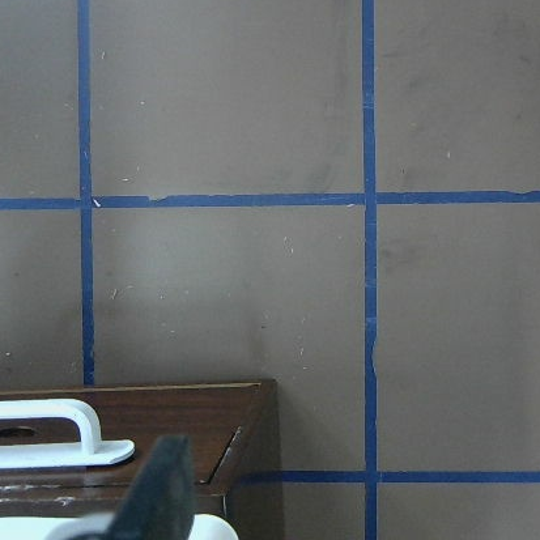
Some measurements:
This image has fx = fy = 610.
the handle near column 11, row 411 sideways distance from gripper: 8.7 in to the left
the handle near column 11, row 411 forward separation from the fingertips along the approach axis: 8.9 in
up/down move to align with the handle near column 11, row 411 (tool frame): 3.4 in down
